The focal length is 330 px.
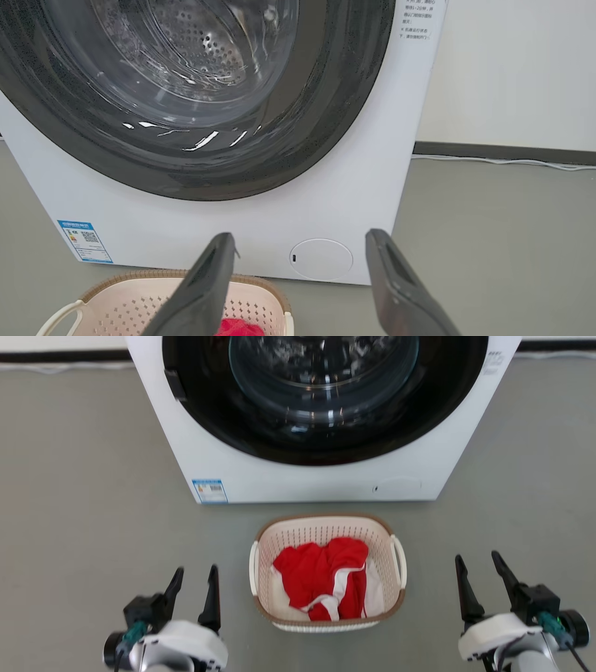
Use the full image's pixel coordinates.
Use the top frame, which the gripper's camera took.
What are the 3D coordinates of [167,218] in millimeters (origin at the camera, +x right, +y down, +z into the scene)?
(-229, 87, 566)

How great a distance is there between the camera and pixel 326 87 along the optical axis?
0.412 meters

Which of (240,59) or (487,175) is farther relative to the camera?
(487,175)

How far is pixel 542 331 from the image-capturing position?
0.529 m

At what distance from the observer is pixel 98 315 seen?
1.489ft

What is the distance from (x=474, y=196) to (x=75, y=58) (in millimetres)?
898

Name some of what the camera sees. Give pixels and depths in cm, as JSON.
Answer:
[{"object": "basket", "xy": [115, 318], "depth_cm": 47.7}]

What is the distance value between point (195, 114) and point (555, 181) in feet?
3.253

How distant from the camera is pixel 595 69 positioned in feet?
3.062

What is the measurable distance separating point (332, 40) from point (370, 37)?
0.141 feet

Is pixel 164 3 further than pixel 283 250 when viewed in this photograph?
No

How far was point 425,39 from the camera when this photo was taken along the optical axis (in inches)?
15.43

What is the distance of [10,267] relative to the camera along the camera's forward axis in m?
0.689

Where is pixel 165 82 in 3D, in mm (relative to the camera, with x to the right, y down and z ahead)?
(-184, -117, 470)

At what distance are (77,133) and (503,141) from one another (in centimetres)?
115.5

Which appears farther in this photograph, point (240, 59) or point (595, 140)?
point (595, 140)

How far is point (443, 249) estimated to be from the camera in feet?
2.299

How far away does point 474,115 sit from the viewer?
1040 millimetres
